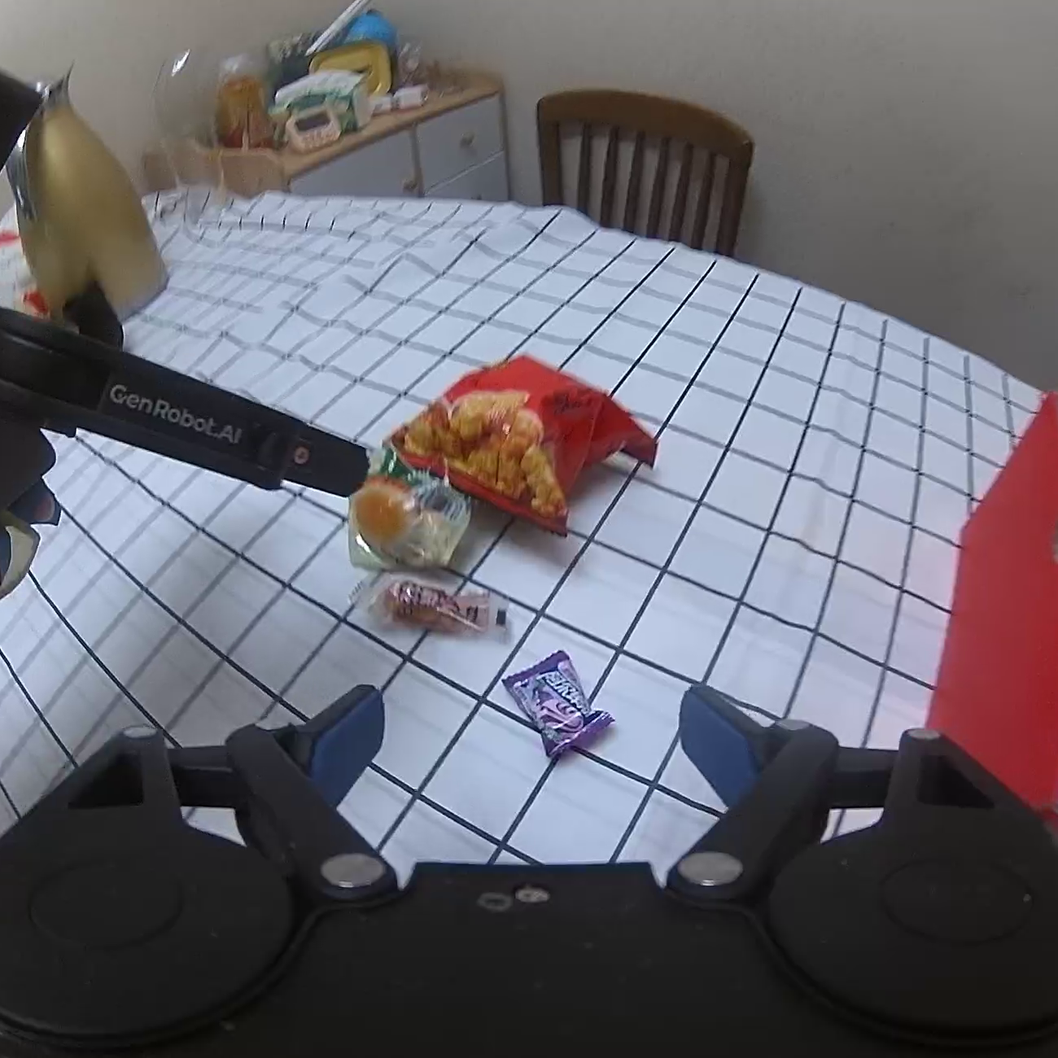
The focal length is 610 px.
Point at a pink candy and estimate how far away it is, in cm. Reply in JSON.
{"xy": [438, 607], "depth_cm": 25.7}
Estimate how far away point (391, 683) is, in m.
0.247
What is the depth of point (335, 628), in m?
0.264
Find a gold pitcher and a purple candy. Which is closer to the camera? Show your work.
Gold pitcher: pixel (84, 204), depth: about 38.0 cm
Purple candy: pixel (560, 705), depth: about 23.2 cm
Depths: 23.2 < 38.0
Closer: purple candy
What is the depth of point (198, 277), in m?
0.512
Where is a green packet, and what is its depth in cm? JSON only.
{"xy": [405, 522], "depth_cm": 26.1}
